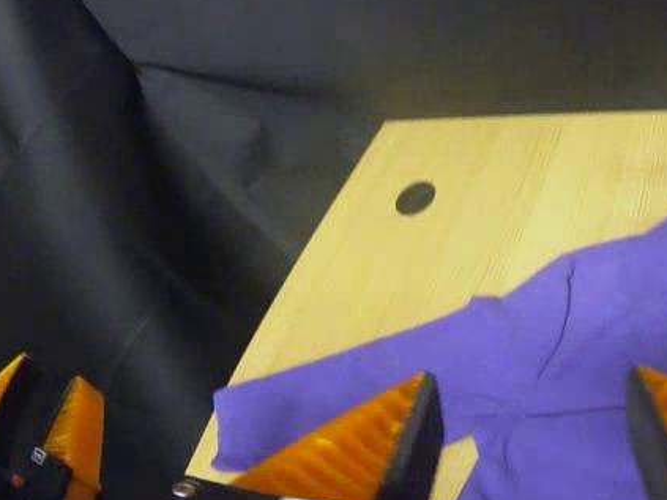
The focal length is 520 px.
Compared with the table at [544, 177], the surface at [322, 199] is farther from the lens by 43.8cm.
Compared with the surface at [640, 70], the surface at [256, 354] is farther from the lens by 24.1cm.
Compared with the surface at [464, 346], the surface at [254, 368] is farther from the lens by 16.7cm.
